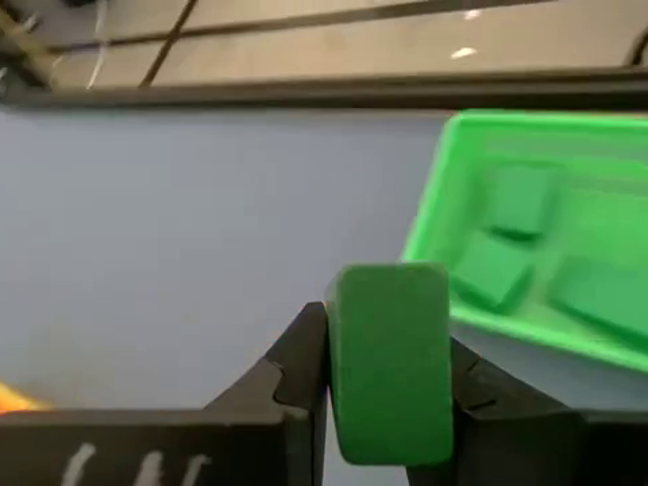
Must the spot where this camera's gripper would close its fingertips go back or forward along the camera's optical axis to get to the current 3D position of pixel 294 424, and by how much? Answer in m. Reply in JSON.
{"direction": "back", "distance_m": 0.066}

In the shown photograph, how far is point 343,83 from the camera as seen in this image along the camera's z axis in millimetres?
357

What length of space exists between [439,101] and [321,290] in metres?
0.16

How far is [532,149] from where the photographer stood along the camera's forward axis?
0.785ft

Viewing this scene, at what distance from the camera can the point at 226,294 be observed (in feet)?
1.04

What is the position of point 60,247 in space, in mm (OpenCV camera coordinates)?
(-256, 5, 412)

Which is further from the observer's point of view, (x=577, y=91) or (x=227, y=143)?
(x=227, y=143)

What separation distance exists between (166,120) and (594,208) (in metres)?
0.38

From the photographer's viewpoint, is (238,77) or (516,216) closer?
(516,216)

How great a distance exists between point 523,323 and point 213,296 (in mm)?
208

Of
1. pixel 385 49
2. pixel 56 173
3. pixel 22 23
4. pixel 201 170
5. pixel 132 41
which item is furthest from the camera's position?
pixel 22 23

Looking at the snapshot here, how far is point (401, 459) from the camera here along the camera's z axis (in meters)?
0.06

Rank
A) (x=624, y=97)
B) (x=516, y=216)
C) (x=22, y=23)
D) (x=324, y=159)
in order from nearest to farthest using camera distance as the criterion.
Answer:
1. (x=516, y=216)
2. (x=624, y=97)
3. (x=324, y=159)
4. (x=22, y=23)

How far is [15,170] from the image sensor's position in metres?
0.50

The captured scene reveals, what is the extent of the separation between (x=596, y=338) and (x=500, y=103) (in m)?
0.17

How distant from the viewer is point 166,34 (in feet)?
7.13

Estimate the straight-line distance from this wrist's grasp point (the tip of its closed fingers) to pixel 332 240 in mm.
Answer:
198

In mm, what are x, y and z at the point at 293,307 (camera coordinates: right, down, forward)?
(-21, 43, 294)

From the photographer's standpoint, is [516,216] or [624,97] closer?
[516,216]

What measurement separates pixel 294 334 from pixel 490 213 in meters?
0.19

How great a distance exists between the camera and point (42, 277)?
401 mm

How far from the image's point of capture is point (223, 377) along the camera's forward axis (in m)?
0.29

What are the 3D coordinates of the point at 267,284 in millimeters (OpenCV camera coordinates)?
(-40, 29, 309)

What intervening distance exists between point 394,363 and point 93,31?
3.05 metres

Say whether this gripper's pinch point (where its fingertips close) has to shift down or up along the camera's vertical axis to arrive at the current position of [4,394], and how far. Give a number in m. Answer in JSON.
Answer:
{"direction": "down", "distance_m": 0.082}

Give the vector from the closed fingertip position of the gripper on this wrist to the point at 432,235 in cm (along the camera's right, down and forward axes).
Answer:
(4.7, -2.3, 11.1)

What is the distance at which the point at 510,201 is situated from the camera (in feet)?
0.79
